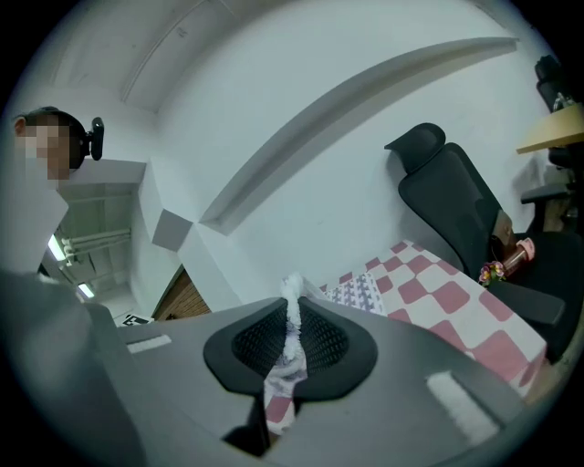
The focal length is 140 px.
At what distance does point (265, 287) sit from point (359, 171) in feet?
2.703

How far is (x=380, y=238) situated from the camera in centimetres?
58.1

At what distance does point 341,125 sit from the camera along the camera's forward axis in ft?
1.749

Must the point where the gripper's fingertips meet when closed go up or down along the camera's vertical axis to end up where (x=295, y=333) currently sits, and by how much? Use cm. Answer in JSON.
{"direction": "down", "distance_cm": 3.3}

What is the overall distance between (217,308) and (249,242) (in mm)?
523

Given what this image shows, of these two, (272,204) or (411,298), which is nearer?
(411,298)

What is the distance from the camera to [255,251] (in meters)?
0.793

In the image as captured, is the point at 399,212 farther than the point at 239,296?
No

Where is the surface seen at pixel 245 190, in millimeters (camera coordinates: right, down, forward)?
(-274, -227, 741)

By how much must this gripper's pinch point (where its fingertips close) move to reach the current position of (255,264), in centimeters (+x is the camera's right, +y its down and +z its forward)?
(-22.0, 15.5, 70.1)

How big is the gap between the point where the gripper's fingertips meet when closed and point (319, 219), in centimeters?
56.8

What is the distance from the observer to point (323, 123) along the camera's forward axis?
0.557 m

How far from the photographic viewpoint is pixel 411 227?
0.529 m

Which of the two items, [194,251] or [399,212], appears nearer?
[399,212]

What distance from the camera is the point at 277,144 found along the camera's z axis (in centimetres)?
57.9

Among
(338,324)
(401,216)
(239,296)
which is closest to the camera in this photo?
(338,324)

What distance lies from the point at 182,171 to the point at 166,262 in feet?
3.412

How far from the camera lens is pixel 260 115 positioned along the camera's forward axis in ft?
1.669

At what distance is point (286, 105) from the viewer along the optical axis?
0.472 metres

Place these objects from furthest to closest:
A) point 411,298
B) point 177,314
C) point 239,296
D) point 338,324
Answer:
point 177,314 > point 239,296 > point 411,298 > point 338,324

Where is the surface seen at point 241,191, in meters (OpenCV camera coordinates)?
(-0.298, -0.224, 0.746)

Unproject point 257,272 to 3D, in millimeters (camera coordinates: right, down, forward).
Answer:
(-219, 262, 814)

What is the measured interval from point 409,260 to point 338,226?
12.90 inches

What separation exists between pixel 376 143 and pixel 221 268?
101.5 cm

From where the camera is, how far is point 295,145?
0.617 m

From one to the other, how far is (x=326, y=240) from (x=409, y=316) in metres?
0.470

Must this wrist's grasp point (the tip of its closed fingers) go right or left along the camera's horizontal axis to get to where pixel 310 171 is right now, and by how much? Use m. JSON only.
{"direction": "right", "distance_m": 0.090}
